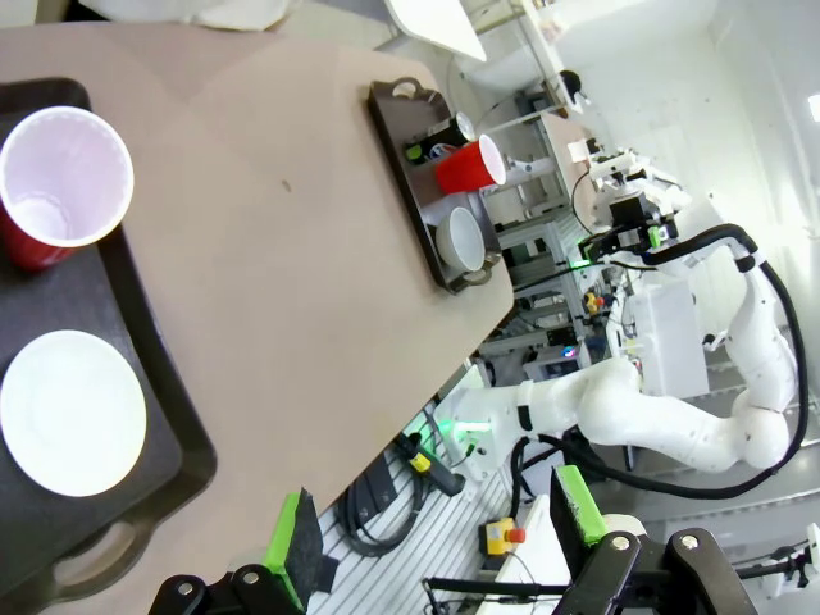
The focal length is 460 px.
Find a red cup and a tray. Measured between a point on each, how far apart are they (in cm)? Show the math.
Red cup: pixel (474, 167), depth ~ 80.2 cm
Tray: pixel (402, 108), depth ~ 79.8 cm
Offset in the image plane ~ 17.3 cm
Depth offset = 80.2 - 79.8 = 0.4 cm
Distance = sqrt(offset in the image plane**2 + depth offset**2) = sqrt(17.3**2 + 0.4**2) = 17.3 cm
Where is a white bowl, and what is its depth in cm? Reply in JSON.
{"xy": [459, 240], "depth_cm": 86.1}
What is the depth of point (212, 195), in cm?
48.9
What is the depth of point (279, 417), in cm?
52.4
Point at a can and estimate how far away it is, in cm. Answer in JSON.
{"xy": [451, 133], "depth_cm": 76.1}
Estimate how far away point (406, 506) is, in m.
0.925
